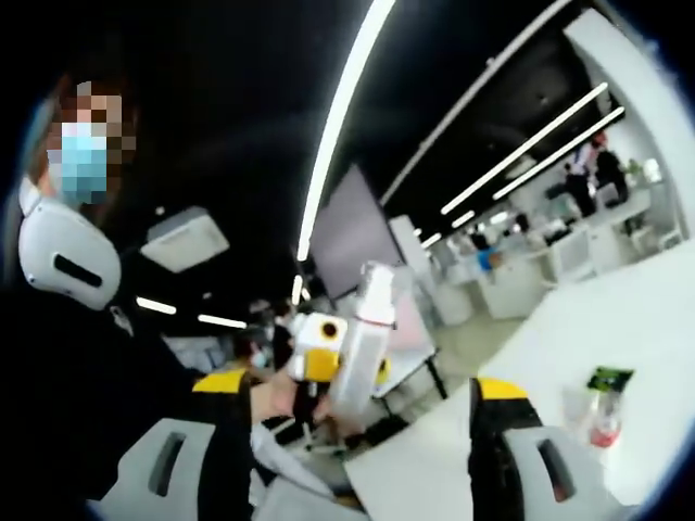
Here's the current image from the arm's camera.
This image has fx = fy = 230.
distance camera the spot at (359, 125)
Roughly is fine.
~2.3 m
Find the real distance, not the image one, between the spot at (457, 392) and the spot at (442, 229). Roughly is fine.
~5.1 m
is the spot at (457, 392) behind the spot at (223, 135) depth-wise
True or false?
false
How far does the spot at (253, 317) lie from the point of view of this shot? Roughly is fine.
~5.2 m
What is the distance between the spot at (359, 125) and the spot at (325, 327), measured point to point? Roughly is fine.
~2.7 m
